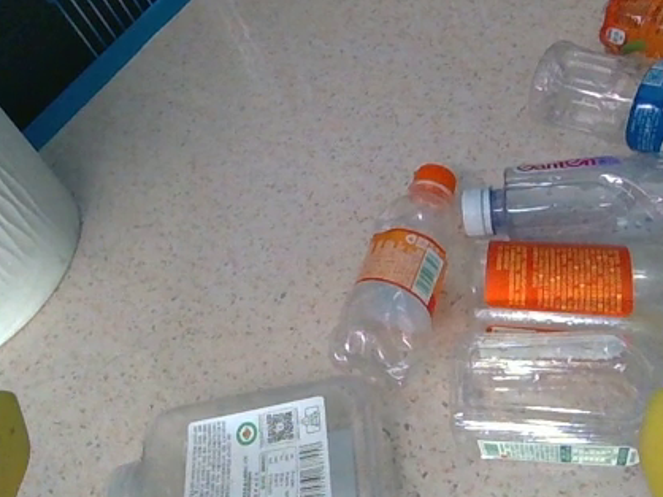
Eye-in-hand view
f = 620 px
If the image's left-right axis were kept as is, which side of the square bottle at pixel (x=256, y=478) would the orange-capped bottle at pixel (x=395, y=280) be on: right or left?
right
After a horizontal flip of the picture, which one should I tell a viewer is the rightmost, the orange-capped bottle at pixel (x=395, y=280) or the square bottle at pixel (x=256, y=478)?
the square bottle
